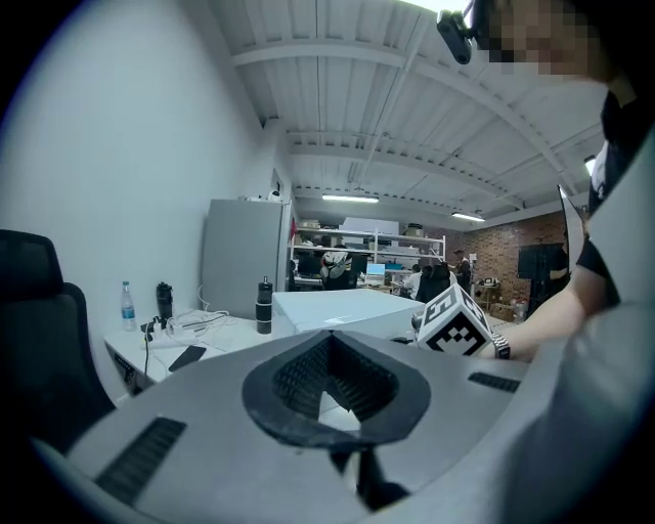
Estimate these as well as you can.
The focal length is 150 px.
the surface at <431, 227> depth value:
4.04 metres
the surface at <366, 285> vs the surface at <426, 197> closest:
The surface at <366, 285>
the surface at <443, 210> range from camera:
3.69 metres
